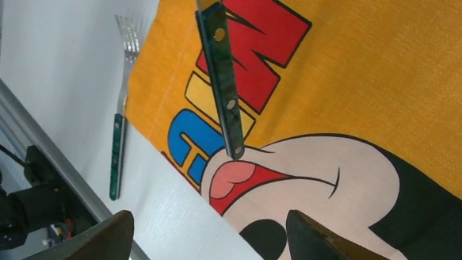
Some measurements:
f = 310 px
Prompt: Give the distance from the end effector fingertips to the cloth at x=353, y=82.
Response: approx. 13.4 cm

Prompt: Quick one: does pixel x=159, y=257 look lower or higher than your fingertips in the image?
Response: lower

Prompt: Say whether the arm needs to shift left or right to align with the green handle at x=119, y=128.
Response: left

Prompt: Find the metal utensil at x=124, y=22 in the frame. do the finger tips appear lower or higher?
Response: lower

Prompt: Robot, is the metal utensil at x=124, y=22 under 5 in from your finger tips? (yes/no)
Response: no

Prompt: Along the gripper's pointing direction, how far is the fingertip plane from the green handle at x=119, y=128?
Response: approx. 18.4 cm

